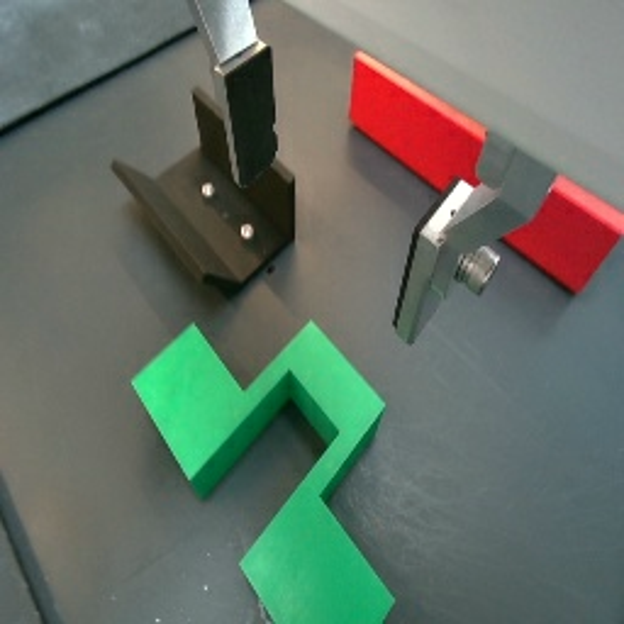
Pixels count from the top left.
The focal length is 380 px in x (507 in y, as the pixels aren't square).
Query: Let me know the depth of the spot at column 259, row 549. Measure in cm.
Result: 18.5 centimeters
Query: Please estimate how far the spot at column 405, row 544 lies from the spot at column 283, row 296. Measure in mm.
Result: 150 millimeters
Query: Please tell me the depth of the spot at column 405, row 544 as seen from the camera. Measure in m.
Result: 0.214 meters
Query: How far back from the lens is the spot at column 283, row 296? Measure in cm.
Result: 28.8 centimeters
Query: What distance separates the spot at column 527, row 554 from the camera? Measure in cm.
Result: 21.3 centimeters
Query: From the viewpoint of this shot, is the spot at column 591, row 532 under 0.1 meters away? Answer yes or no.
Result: No
